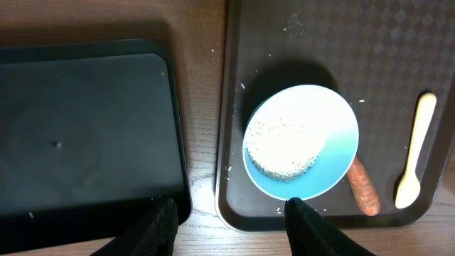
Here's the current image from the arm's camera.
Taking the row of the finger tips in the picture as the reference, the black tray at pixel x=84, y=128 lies above it.
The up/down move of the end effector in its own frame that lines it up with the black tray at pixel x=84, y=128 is 0.034 m down.
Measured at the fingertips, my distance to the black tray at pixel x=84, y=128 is 0.212 m.
